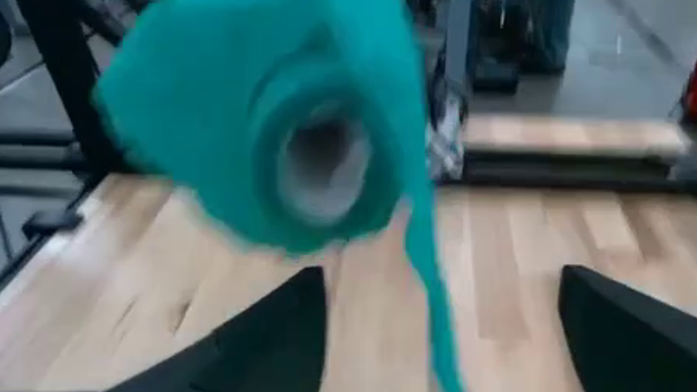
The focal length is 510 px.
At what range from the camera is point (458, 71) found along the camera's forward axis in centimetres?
236.2

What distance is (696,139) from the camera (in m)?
2.22

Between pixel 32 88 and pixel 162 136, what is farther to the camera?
pixel 32 88

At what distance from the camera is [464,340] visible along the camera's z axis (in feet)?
1.41

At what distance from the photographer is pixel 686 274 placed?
18.55 inches

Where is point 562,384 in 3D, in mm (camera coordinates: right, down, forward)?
(171, 150, 385)

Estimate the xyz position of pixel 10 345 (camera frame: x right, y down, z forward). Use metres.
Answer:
(-0.288, 0.128, 0.457)

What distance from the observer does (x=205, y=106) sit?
0.301 feet

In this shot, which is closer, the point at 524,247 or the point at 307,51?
the point at 307,51

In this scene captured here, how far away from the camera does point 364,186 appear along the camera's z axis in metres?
0.10

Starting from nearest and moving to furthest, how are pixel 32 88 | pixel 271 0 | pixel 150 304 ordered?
pixel 271 0, pixel 150 304, pixel 32 88

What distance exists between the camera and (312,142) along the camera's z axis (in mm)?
99

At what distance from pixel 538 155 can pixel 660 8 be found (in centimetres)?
386.1

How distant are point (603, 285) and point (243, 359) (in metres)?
0.06

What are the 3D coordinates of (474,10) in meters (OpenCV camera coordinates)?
(0.557, -0.817, 2.204)

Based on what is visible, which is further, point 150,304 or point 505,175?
point 505,175

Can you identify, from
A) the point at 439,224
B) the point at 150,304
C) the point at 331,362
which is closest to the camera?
the point at 331,362

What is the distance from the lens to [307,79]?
8.8cm

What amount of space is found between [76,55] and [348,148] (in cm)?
59.0

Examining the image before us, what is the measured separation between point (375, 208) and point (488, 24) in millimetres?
2847

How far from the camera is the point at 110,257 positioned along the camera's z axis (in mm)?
546

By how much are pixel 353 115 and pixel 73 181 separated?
2.203ft

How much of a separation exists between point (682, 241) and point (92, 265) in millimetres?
618
